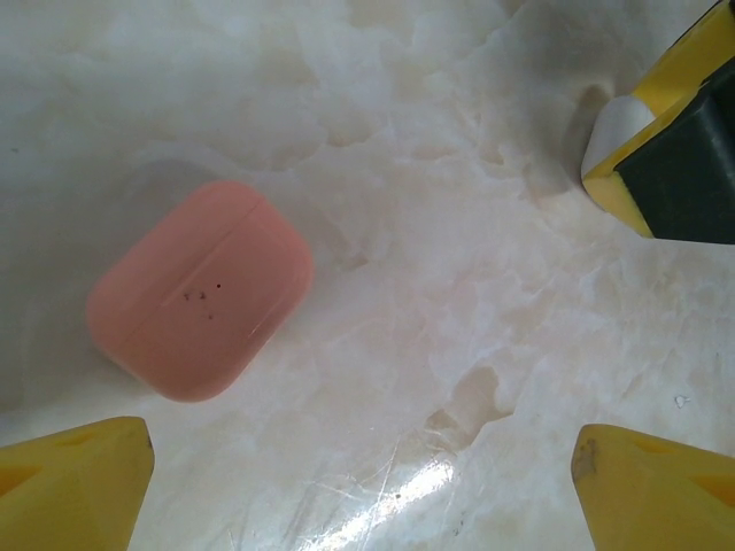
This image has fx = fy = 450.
<question>Does the salmon-pink charging case near (x=195, y=299) measure less than 3 inches from side to side?</question>
<answer>Yes.</answer>
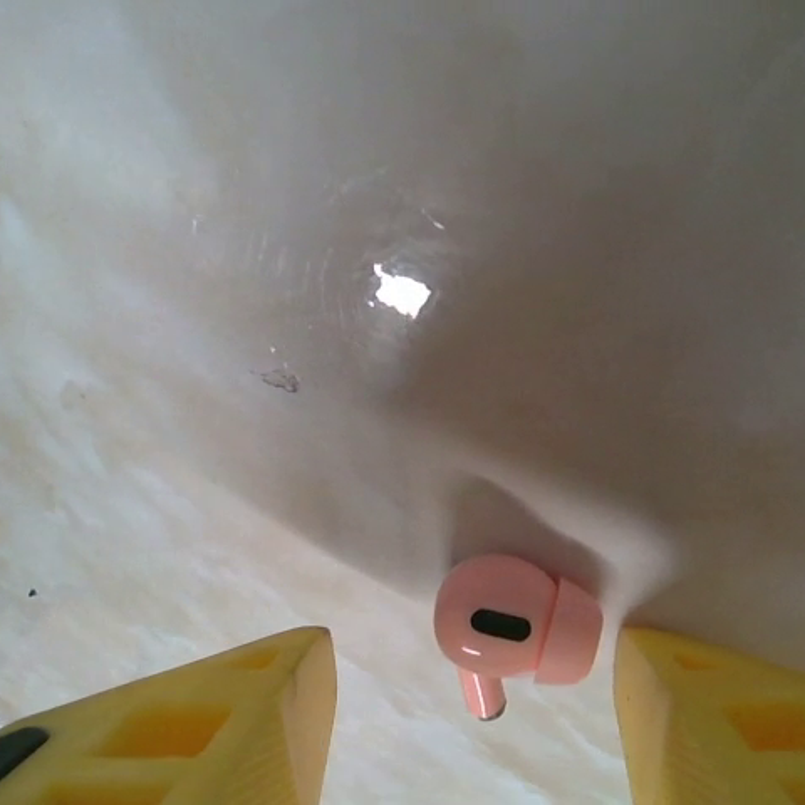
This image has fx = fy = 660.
<question>Does the pink earbud near (x=507, y=621) measure less than 2 inches from side to side?</question>
<answer>Yes.</answer>
